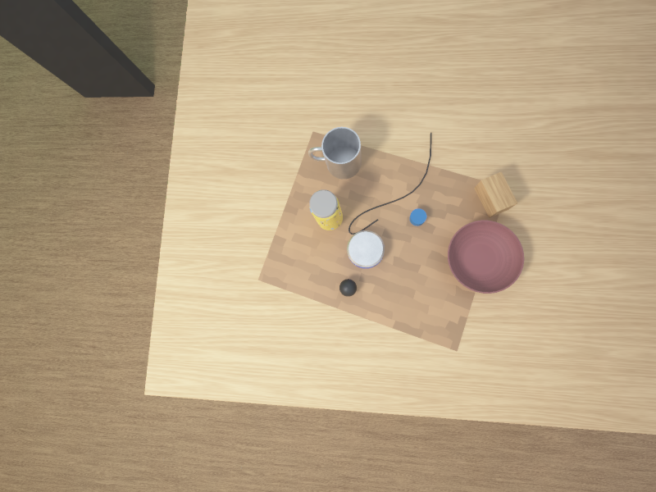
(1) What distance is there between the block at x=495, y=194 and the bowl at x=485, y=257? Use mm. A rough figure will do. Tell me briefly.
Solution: 140mm or so.
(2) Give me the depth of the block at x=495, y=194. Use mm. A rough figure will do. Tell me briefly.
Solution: It's 848mm away.
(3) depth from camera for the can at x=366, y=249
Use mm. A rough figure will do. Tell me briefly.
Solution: 883mm or so.
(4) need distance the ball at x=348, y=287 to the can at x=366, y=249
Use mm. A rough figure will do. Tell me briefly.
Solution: I'd say 94mm.
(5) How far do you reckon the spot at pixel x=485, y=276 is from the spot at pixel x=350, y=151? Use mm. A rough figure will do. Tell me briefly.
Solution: Around 429mm, point to point.
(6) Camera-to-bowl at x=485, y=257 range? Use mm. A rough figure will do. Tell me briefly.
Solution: 883mm, roughly.
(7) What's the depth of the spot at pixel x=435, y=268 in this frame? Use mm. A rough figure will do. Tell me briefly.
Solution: Depth: 895mm.
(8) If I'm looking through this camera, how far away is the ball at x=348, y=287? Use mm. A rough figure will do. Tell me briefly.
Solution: It's roughly 870mm from the lens.
